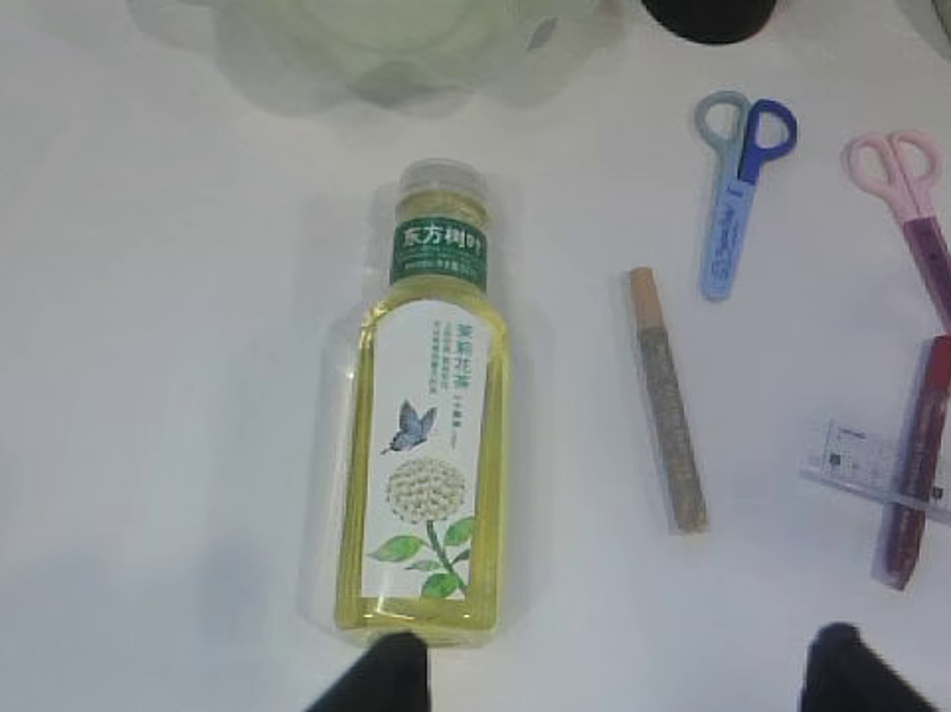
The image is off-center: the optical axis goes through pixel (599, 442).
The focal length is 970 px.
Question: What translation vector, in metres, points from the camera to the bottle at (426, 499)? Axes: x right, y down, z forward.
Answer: (-0.063, 0.021, 0.353)

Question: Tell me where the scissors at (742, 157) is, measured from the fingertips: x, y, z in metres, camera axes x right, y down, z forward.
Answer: (0.070, -0.177, 0.377)

